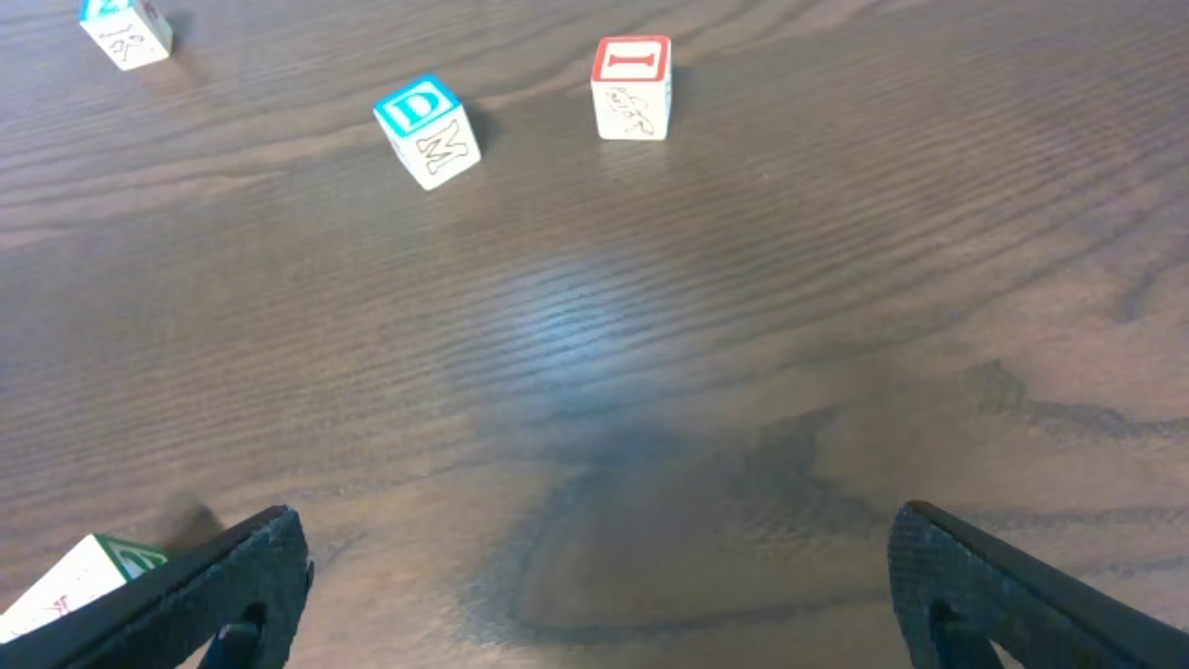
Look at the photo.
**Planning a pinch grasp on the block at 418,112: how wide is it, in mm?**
32 mm.

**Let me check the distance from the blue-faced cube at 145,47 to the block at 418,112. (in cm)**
21.9 cm.

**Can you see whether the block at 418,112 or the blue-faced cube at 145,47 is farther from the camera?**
The blue-faced cube.

